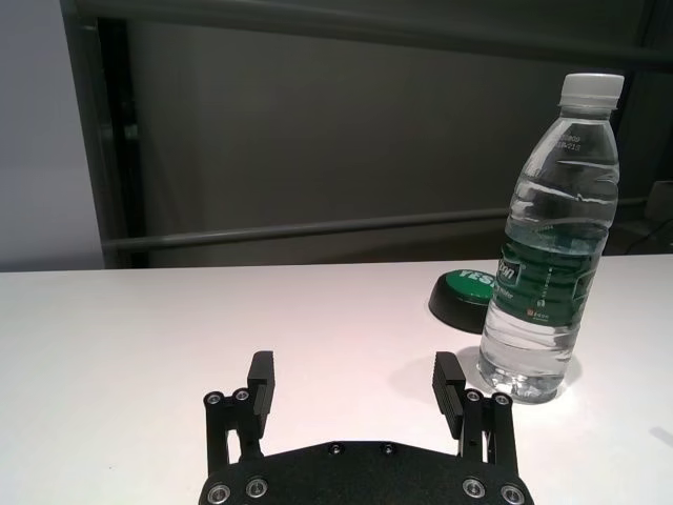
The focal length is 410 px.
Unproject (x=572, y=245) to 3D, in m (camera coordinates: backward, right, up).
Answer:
(-0.250, 0.147, 0.004)

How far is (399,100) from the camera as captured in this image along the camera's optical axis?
0.915 metres

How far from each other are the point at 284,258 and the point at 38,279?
1.905 feet

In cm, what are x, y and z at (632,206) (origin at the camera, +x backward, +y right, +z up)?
(-111.3, 81.7, 12.3)

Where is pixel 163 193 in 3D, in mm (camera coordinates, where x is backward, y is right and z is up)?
(-814, -335, 116)

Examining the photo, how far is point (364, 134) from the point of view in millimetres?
915

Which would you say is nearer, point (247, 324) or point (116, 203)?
point (247, 324)

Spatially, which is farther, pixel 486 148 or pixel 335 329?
pixel 486 148

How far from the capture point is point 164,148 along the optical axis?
783 millimetres

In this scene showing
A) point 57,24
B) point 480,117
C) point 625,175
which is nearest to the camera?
point 57,24

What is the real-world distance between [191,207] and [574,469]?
773 mm

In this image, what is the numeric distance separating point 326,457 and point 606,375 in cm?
32.3

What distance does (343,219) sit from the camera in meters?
0.984

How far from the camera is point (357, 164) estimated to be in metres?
0.939

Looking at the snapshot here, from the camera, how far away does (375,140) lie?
933 millimetres

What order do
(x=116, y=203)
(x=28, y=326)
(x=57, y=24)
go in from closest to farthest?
1. (x=28, y=326)
2. (x=57, y=24)
3. (x=116, y=203)

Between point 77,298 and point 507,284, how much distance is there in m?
0.382

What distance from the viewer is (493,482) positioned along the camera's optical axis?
3.79 inches

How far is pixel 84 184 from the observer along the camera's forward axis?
43.8cm

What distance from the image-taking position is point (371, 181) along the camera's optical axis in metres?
0.969

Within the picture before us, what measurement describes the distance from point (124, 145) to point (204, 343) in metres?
0.575

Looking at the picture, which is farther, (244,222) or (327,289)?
(244,222)

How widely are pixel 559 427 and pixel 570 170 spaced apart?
0.553ft
